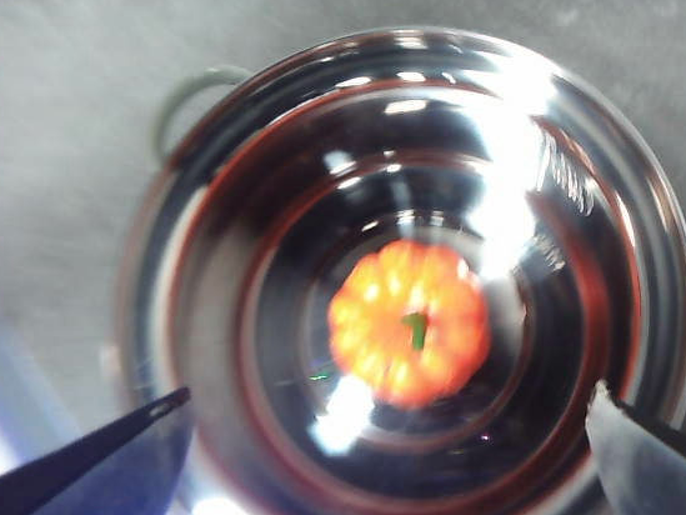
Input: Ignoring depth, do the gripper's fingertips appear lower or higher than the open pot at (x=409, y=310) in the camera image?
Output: lower
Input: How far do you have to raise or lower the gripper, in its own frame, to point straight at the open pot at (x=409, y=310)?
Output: down by 2.4cm
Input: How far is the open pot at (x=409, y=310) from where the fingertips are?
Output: roughly 11.7cm
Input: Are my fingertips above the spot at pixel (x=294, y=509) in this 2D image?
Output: yes
